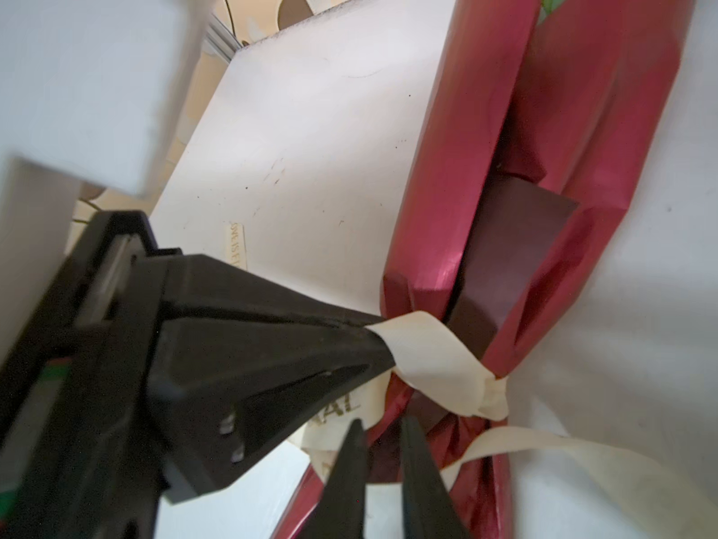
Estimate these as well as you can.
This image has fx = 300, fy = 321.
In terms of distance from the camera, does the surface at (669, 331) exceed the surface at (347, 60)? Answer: No.
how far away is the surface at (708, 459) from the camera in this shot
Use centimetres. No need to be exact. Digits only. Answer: 11
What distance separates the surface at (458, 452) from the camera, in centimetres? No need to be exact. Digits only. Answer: 14
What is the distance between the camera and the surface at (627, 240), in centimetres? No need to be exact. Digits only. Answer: 14
